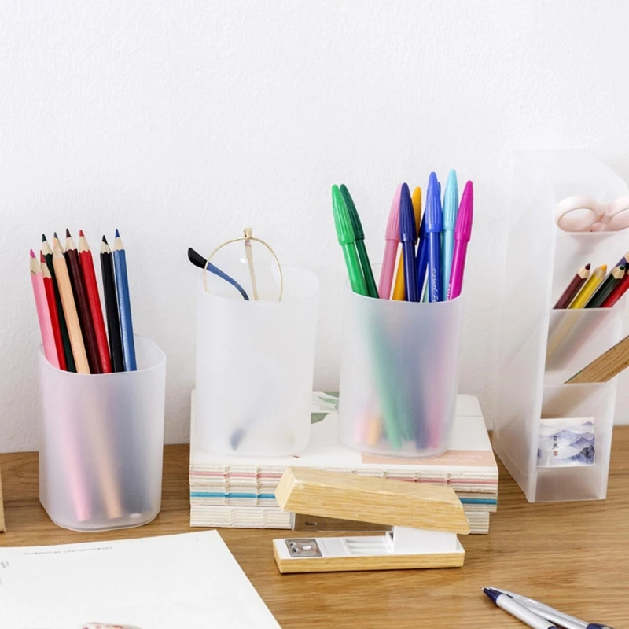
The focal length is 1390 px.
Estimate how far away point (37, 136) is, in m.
0.916
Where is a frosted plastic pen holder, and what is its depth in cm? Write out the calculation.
Position in the image: (103, 443)
Edge pixels: (89, 529), (136, 336)
Size in the image = √((136 - 89)² + (529 - 336)²) = 199 px
Real size ≈ 12.2 cm
Depth = focal length · real size / size in the image = 1390 · 12.2 / 199 = 85.2 cm
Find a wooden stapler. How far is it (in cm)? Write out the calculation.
Position in the image: (373, 505)
Edge pixels: (279, 505), (468, 530)
Size in the image = √((468 - 279)² + (530 - 505)²) = 191 px
Real size ≈ 11.4 cm
Depth = focal length · real size / size in the image = 1390 · 11.4 / 191 = 83.0 cm
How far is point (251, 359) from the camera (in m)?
0.869
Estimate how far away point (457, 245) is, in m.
0.876
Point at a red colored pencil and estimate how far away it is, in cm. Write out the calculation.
Position in the image: (82, 305)
Edge pixels: (67, 229), (97, 373)
Size in the image = √((97 - 67)² + (373 - 229)²) = 147 px
Real size ≈ 9.0 cm
Depth = focal length · real size / size in the image = 1390 · 9.0 / 147 = 85.1 cm
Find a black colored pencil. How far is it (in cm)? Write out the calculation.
Position in the image: (112, 307)
Edge pixels: (104, 236), (118, 369)
Size in the image = √((118 - 104)² + (369 - 236)²) = 134 px
Real size ≈ 8.3 cm
Depth = focal length · real size / size in the image = 1390 · 8.3 / 134 = 86.1 cm
